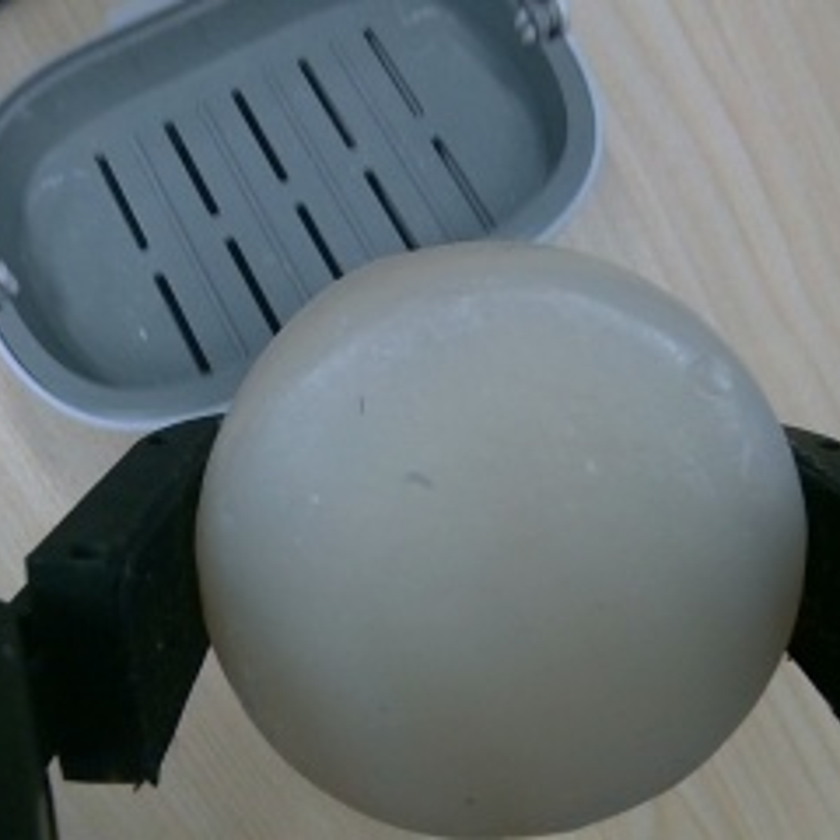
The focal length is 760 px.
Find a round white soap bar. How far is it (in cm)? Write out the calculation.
Location: (505, 533)
Opposite edges: (201, 540), (803, 540)
Size in pixels = 803 − 201 = 602 px
Actual size ≈ 6.3 cm
Depth = focal length × actual size / size in pixels = 760 × 6.3 / 602 = 8.0 cm
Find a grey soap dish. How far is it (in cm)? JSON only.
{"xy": [187, 152], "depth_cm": 19.2}
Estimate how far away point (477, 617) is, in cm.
7.6
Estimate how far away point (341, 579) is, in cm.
7.5
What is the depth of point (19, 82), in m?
0.18
